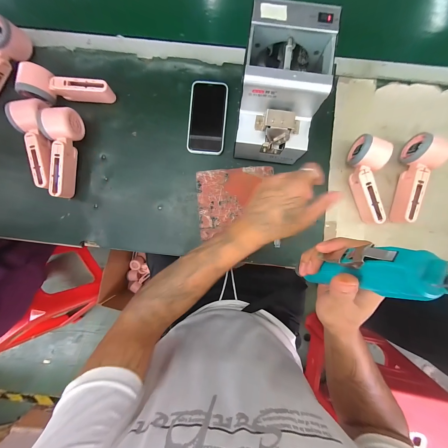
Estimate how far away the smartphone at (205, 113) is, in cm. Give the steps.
Edge pixels: (211, 81), (205, 154)
True size across the view ≈ 15.1 cm
Size in pixels = √((211 - 205)² + (154 - 81)²) = 73 px
Focal length ≈ 200 px
Distance from the camera = focal length × true size / size in pixels = 200 × 15.1 / 73 = 41.4 cm
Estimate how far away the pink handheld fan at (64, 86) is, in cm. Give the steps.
Edge pixels: (15, 76), (115, 101)
True size across the view ≈ 19.9 cm
Size in pixels = √((115 - 15)² + (101 - 76)²) = 103 px
Distance from the camera = focal length × true size / size in pixels = 200 × 19.9 / 103 = 38.6 cm
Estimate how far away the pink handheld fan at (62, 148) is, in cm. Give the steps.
Edge pixels: (59, 107), (71, 198)
True size across the view ≈ 17.9 cm
Size in pixels = √((71 - 59)² + (198 - 107)²) = 92 px
Distance from the camera = focal length × true size / size in pixels = 200 × 17.9 / 92 = 38.9 cm
